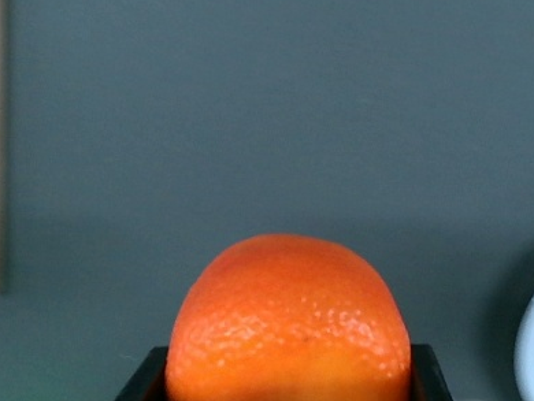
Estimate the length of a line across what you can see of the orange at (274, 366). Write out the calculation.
True span: about 6.5 cm
Endpoints: (166, 366), (410, 366)
Span in the image = 410 - 166 = 244 px
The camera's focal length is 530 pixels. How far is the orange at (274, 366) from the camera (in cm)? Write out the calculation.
Distance from the camera = focal length * true span / span in the image = 530 * 6.5 / 244 = 14.1 cm
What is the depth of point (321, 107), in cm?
38.6
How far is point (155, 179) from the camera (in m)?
0.39
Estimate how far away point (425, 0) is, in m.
0.37
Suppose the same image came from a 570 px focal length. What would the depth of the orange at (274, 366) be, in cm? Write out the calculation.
Distance from the camera = focal length * true span / span in the image = 570 * 6.5 / 244 = 15.2 cm
